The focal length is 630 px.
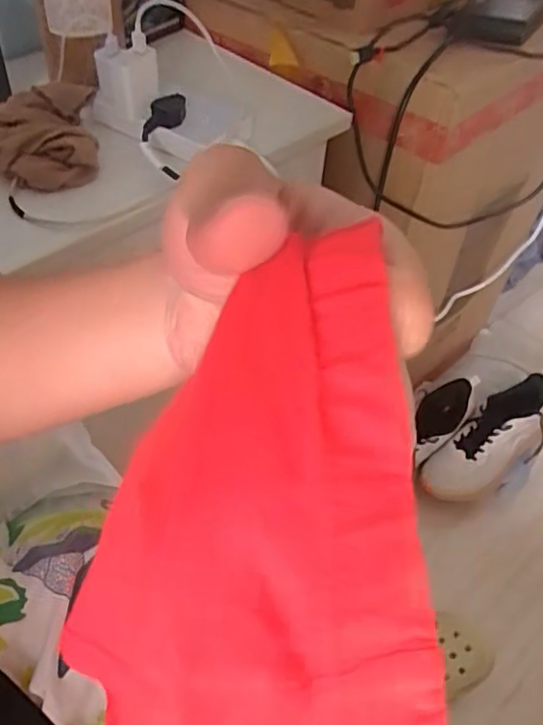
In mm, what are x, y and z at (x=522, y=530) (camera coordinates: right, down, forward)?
(426, 290, 1101)

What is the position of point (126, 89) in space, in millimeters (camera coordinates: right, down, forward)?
(-151, -279, 651)

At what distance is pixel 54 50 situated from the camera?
2.488ft

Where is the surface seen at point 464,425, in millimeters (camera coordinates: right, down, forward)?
(322, 109, 1086)

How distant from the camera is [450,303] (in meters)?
1.072

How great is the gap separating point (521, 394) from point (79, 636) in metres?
0.973

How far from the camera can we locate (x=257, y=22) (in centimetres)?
81.9

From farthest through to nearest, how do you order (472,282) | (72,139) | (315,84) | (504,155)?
(472,282) > (504,155) > (315,84) > (72,139)

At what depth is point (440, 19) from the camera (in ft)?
2.523

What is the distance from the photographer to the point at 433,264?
0.942 meters

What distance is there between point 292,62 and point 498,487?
767 millimetres

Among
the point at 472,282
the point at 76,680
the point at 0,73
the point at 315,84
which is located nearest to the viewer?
the point at 76,680

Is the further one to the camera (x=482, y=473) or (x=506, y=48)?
(x=482, y=473)

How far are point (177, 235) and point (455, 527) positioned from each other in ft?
3.209

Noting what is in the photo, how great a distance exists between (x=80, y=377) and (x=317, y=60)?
2.184ft

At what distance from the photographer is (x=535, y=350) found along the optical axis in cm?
140.1

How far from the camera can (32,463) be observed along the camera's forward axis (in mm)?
526

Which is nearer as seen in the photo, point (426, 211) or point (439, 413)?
point (426, 211)

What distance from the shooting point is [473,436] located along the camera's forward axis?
1.080m

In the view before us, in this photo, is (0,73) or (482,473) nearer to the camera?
(0,73)

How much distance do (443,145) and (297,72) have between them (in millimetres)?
195

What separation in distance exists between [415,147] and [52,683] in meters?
0.661

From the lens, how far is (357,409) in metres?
0.124
